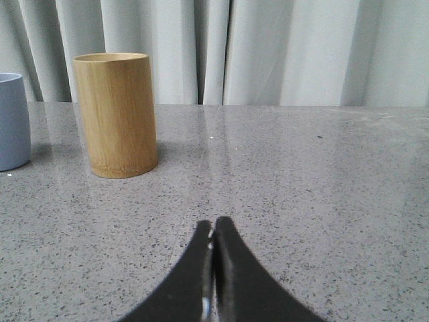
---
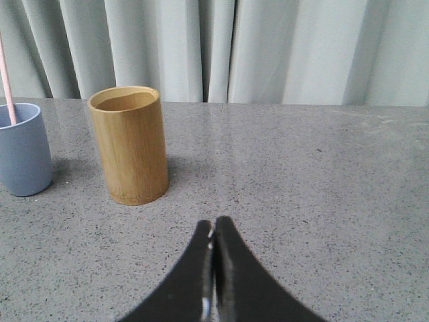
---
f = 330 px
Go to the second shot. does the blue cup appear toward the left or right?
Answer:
left
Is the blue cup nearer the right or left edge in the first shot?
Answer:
left
